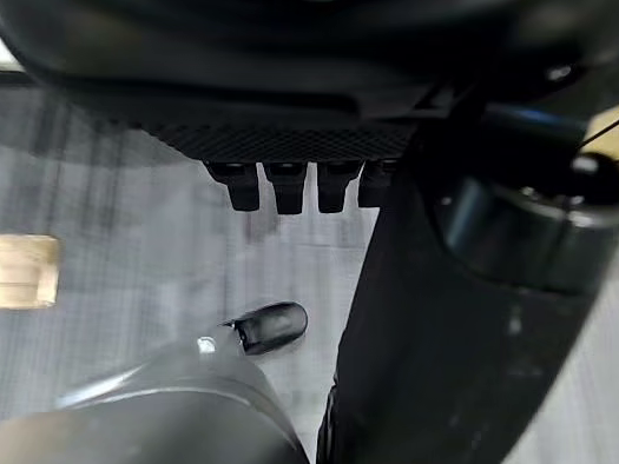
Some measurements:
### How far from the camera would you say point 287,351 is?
62 centimetres.

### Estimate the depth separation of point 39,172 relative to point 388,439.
59 centimetres.

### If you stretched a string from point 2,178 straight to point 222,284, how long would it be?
43 centimetres.

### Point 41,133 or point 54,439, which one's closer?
Point 54,439.

